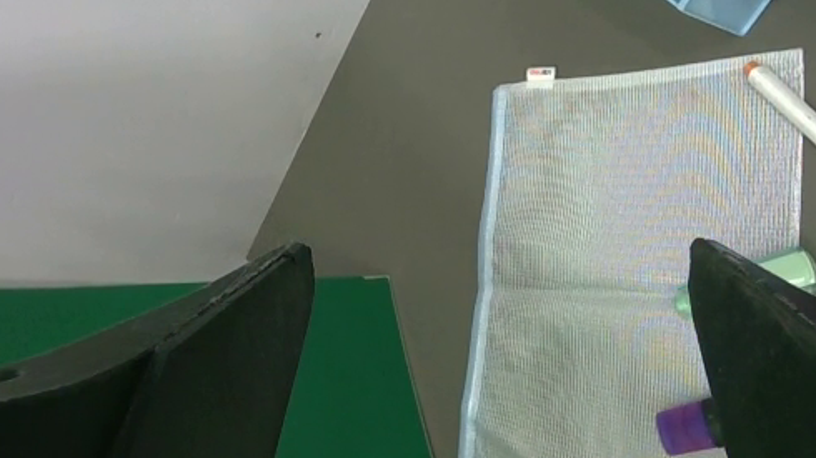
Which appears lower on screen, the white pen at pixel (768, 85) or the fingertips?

The fingertips

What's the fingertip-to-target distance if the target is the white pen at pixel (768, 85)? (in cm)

29.7 cm

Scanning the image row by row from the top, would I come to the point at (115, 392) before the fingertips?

No

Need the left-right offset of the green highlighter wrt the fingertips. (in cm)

Right 16.5 cm

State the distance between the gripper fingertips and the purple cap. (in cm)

29.4 cm

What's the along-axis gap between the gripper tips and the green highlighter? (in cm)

11.2 cm

